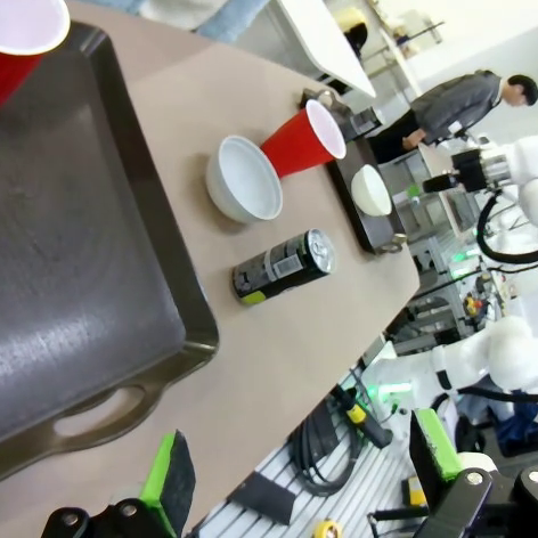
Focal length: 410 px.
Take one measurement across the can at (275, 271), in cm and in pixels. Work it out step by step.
Actual size ≈ 12.2 cm
Edge pixels: (235, 290), (332, 246)
Size in the image = √((332 − 235)² + (290 − 246)²) = 107 px
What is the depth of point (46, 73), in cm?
34.6
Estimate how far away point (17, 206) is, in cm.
29.2
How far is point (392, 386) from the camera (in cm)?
93.8
